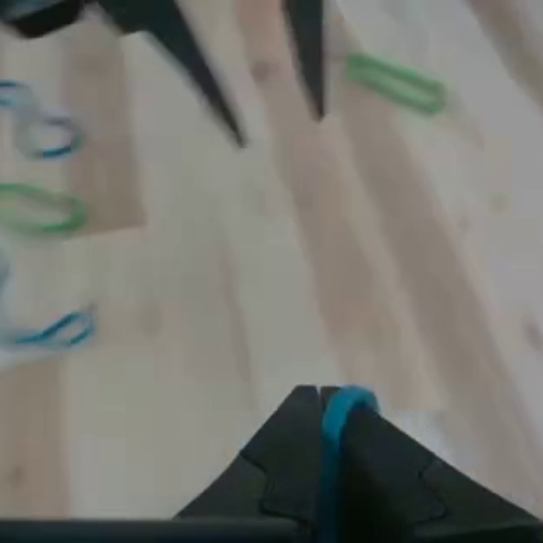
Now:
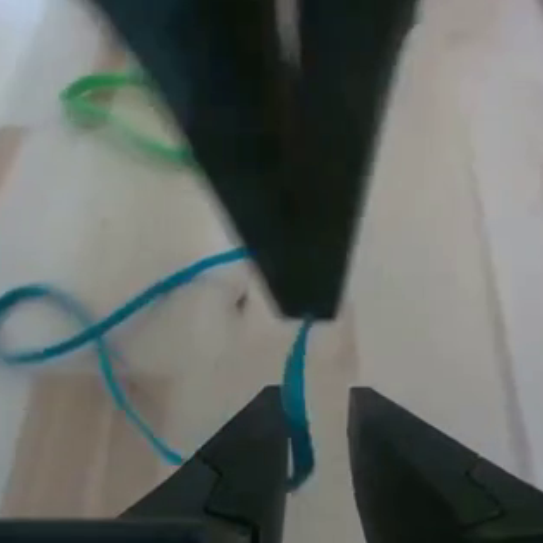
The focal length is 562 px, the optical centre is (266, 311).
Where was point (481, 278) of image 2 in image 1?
[221, 264]
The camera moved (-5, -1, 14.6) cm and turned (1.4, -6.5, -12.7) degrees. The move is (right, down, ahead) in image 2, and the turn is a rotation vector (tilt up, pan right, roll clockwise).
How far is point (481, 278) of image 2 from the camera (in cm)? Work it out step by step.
Same point in image 1: (221, 264)
Lens distortion: small
Without the rotation = (221, 264) rotated by (-1.4, 6.5, 12.7) degrees = (294, 276)
Parallax in x = 294 - 481 = -187 px
Pixels from centre = 294 - 266 = 28 px
Depth = (focal length · move right - pixels from centre · move ahead) / parallax = (562 · (-5) - 28 · 14.6) / (-187) = (-2810 - 408.8) / (-187) = -3218.8 / (-187) = 17.2 cm
